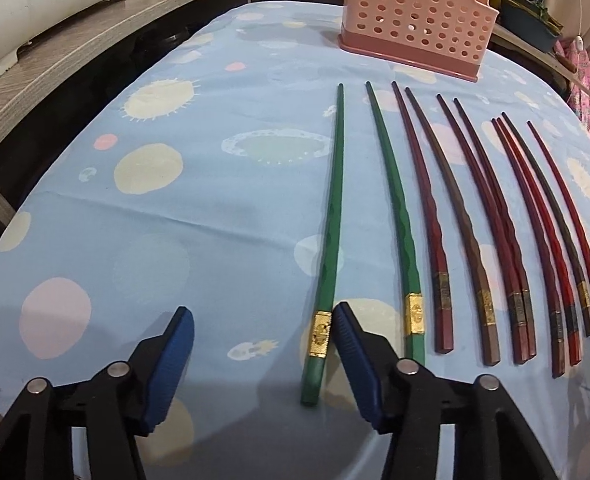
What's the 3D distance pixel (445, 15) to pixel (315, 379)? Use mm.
roughly 356 millimeters

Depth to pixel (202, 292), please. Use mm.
roughly 128 millimeters

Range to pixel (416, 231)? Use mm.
roughly 154 millimeters

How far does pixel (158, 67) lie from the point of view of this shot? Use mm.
roughly 246 millimeters

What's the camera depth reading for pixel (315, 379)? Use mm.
roughly 111 millimeters

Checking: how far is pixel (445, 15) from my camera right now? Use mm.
roughly 223 millimeters

